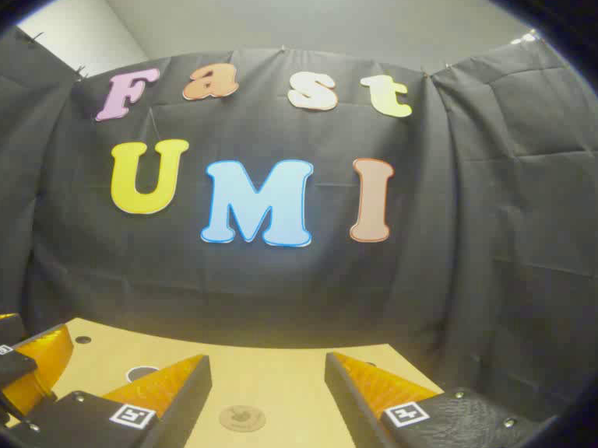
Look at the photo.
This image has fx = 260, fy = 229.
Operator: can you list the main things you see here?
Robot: there's a light wooden table, a round wooden disc, black and orange gripper fingers with square markers, and a black curtain with colourful letters on it.
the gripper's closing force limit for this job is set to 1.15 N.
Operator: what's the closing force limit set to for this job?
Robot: the closing force limit is set to 1.15 N.
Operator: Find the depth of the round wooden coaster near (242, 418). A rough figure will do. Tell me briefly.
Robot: Depth: 334 mm.
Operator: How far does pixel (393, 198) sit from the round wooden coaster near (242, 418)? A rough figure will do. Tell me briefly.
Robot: About 864 mm.
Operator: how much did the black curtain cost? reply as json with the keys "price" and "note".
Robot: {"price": null, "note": "can't tell the curtain's price from a photo"}
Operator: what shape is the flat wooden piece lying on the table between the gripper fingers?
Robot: it's round, like a flat disc.
